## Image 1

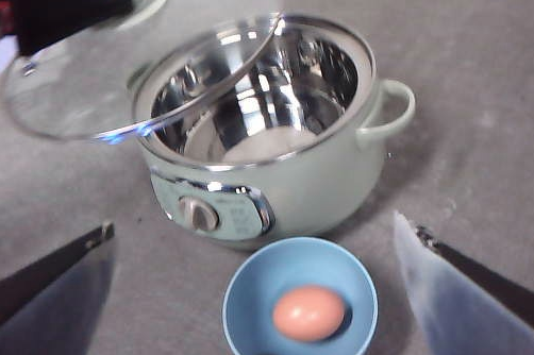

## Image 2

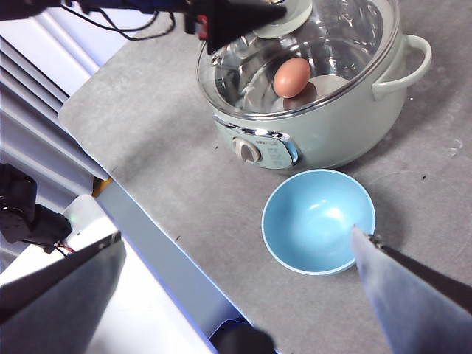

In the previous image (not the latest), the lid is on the left.
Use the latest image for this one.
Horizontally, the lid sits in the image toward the right.
